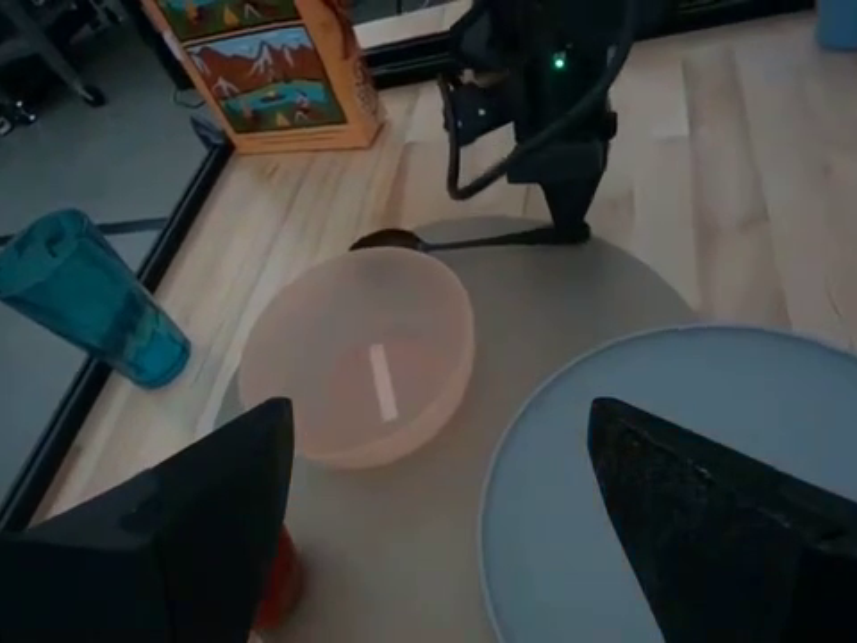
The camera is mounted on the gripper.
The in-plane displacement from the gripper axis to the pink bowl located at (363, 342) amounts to 3.9 centimetres to the left and 12.0 centimetres down.
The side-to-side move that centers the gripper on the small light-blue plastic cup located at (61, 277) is 26.0 centimetres to the left.
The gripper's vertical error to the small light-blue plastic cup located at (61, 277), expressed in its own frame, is 5.6 centimetres down.
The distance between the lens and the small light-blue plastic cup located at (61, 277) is 42.6 centimetres.
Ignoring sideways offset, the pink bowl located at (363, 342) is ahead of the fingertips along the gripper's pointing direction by 34.9 centimetres.
